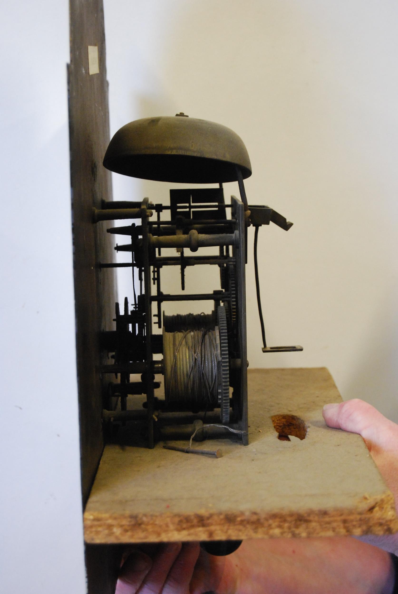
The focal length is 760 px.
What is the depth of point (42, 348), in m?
0.447
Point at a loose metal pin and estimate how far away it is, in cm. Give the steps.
Pixel: (196, 451)
Opposite edges: (163, 447), (222, 454)
Span in pixels = √((222 - 163)² + (454 - 447)²) = 59 px
Actual span ≈ 3.8 cm
Distance from the camera = focal length × actual span / span in pixels = 760 × 3.8 / 59 = 48.9 cm
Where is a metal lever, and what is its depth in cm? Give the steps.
Pixel: (268, 217)
Opposite edges: (250, 212), (292, 224)
Span in pixels = √((292 - 250)² + (224 - 212)²) = 44 px
Actual span ≈ 3.1 cm
Distance from the camera = focal length × actual span / span in pixels = 760 × 3.1 / 44 = 53.5 cm
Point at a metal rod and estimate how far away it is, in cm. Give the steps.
Pixel: (258, 287)
Opposite edges: (255, 228), (265, 348)
Span in pixels = √((265 - 255)² + (348 - 228)²) = 120 px
Actual span ≈ 8.8 cm
Distance from the camera = focal length × actual span / span in pixels = 760 × 8.8 / 120 = 55.7 cm
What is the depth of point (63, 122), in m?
0.437
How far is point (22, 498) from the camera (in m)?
0.457
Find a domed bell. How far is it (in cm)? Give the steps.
Pixel: (178, 151)
Opposite edges: (108, 146), (248, 155)
Span in pixels = √((248 - 108)² + (155 - 146)²) = 140 px
Actual span ≈ 9.3 cm
Distance from the camera = focal length × actual span / span in pixels = 760 × 9.3 / 140 = 50.5 cm
